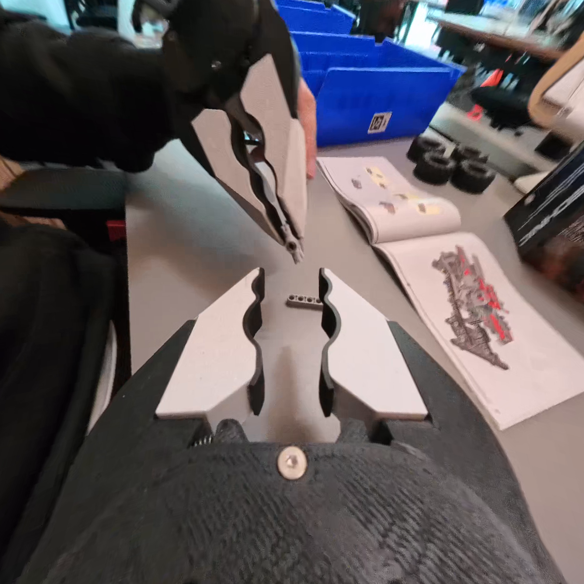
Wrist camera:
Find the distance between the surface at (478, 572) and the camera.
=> about 1.5 in
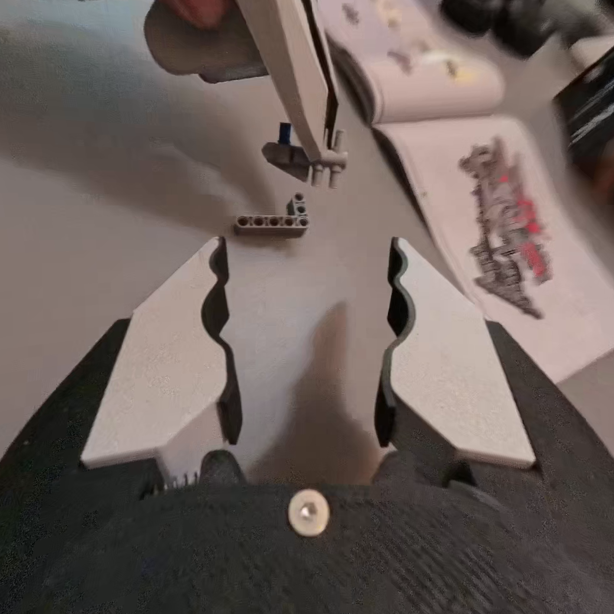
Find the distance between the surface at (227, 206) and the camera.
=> about 7.1 in
